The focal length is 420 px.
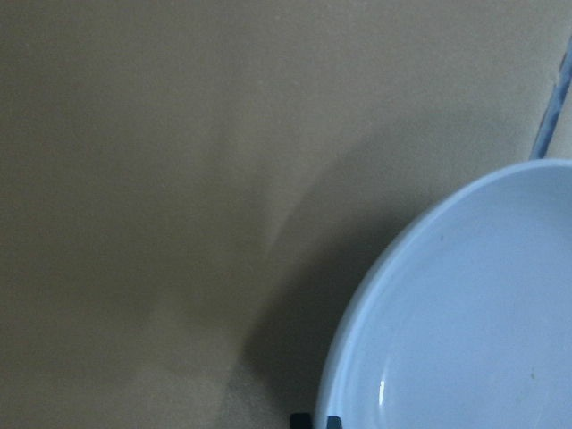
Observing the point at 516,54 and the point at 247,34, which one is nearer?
the point at 247,34

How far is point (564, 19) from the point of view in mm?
196

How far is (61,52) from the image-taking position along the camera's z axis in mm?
123

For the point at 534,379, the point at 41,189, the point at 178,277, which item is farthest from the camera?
the point at 534,379

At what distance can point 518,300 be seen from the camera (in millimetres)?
203

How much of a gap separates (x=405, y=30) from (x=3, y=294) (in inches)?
6.71

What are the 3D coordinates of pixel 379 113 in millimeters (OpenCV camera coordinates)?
(37, -41, 167)

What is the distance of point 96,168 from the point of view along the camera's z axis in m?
0.131

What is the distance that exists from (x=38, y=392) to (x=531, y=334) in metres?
0.217

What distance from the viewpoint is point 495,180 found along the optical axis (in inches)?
7.14

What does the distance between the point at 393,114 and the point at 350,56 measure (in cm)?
2.9

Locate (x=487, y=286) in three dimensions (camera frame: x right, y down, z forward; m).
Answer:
(0.095, 0.033, 0.197)

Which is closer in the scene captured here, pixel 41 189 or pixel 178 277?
pixel 41 189

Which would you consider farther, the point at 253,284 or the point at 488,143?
the point at 488,143

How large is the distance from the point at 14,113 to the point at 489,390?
0.228 m

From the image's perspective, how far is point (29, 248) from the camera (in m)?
0.128

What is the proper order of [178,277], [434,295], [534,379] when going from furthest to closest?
[534,379] → [434,295] → [178,277]

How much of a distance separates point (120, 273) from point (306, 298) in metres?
0.071

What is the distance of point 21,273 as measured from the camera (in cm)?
12.8

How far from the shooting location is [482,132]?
188 millimetres

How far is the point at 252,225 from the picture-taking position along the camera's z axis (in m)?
0.154

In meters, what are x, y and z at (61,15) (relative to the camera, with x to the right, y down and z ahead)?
(-0.066, -0.059, 0.121)
